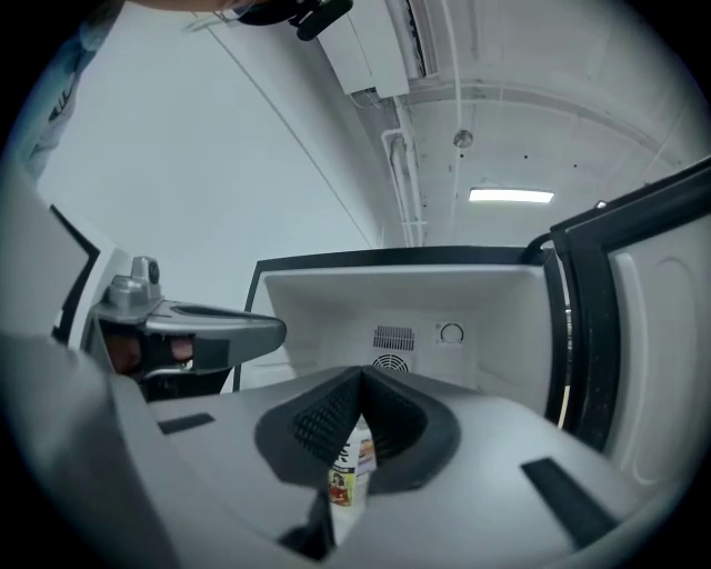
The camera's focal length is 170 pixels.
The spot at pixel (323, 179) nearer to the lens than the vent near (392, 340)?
Nope.
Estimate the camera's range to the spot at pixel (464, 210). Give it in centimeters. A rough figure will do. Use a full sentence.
From where the picture was taken, the spot at pixel (464, 210) is about 273 cm away.
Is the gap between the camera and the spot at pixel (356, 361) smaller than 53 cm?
Yep.
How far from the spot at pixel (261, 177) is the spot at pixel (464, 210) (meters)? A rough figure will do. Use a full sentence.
A string stretched from the spot at pixel (464, 210) to the spot at pixel (261, 177) would measure 3.35 m.
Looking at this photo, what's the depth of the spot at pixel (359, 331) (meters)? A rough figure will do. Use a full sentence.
The distance between the lens and the spot at pixel (359, 331) is 0.38 m.
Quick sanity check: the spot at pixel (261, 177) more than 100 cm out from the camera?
Nope.
